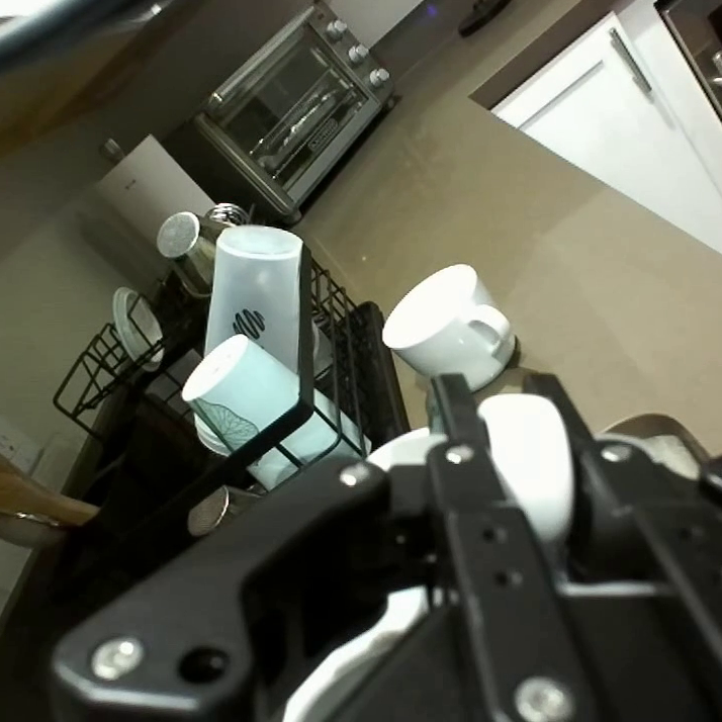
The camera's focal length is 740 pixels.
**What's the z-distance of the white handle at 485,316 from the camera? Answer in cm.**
54.2 cm.

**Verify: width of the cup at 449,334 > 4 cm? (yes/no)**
Yes.

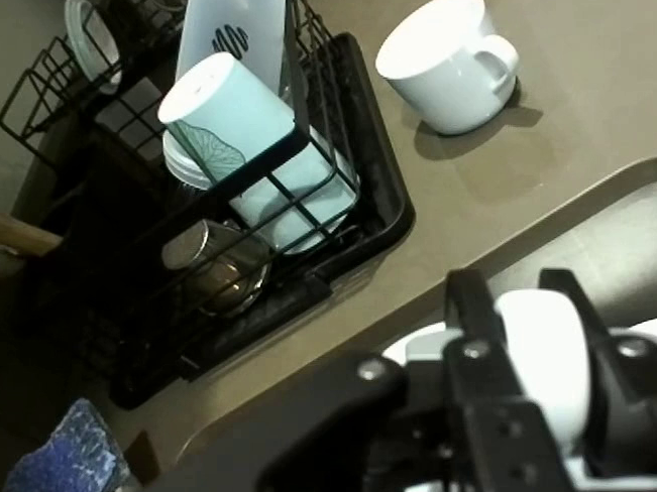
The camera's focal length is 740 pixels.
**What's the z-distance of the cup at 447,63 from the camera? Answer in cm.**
51.1 cm.

